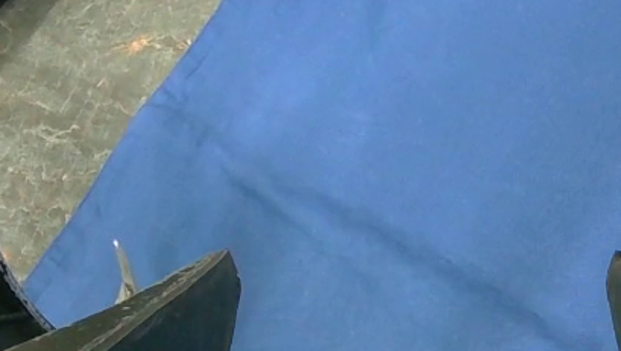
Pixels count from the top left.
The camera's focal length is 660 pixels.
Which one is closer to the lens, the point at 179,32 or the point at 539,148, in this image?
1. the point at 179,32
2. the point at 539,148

2

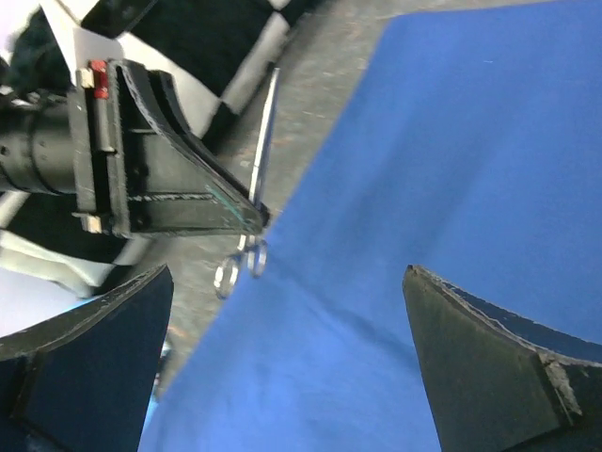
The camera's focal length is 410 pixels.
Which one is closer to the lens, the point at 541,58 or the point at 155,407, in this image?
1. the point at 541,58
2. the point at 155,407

1

